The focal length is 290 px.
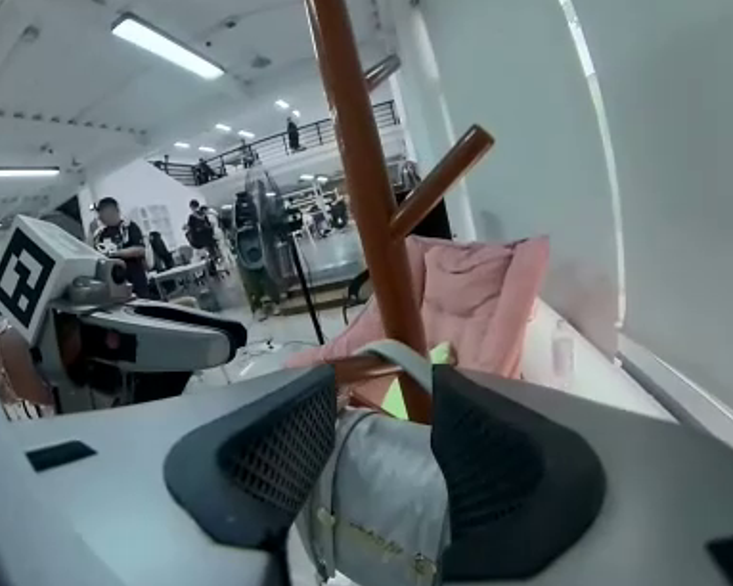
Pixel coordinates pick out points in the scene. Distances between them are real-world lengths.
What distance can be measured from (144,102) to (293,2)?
226.5 centimetres

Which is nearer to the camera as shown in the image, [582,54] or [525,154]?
[582,54]

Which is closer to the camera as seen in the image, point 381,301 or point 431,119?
point 381,301

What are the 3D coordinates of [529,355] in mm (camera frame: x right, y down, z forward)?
(562, 239, 950)

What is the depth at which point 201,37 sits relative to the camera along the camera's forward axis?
5.720 ft

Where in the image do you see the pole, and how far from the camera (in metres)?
(341,100), 0.174 metres

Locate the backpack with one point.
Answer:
(391, 514)

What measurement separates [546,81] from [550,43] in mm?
112

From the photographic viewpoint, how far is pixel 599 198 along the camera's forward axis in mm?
531

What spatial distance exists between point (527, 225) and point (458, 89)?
1.047 metres

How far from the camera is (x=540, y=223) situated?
0.915 meters

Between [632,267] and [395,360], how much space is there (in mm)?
620

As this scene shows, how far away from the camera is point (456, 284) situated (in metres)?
0.917

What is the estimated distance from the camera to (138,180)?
3.929m

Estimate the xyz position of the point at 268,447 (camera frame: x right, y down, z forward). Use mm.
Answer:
(-26, 43, 76)

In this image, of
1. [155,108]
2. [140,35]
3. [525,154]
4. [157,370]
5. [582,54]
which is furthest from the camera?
[155,108]

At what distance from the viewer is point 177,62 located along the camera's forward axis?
1608mm

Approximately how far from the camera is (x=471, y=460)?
85mm

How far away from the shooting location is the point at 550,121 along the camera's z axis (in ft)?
2.039
